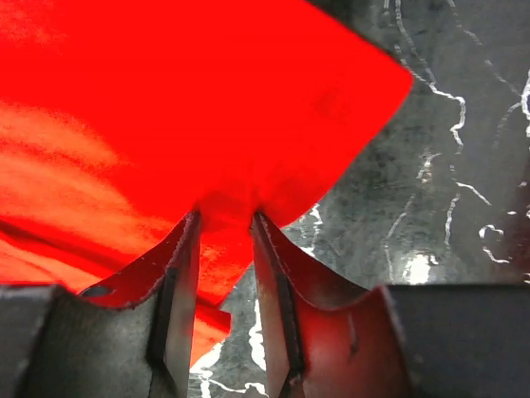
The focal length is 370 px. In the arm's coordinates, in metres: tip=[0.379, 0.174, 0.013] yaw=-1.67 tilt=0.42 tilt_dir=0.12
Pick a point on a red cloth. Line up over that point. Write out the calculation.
Red cloth: pixel (115, 88)
Spot straight below the gripper: (226, 219)
Gap right in the picture ≈ -0.037 m
Gap up in the picture ≈ 0.054 m
Picture right, in the arm's axes = (cos(yaw), sin(yaw)) = (cos(-1.67), sin(-1.67)) = (-0.099, -0.995)
Picture up, in the arm's axes = (-sin(yaw), cos(yaw)) = (0.995, -0.099)
Move = gap right × picture right + gap up × picture up = -0.037 × (-0.099, -0.995) + 0.054 × (0.995, -0.099) = (0.057, 0.031) m
Target = tip + move = (0.379, 0.174) + (0.057, 0.031) = (0.436, 0.205) m
Length of the move = √(0.057² + 0.031²) = 0.065 m
Lined up before the move (within 0.02 m)? 0.065 ≥ 0.02, so no
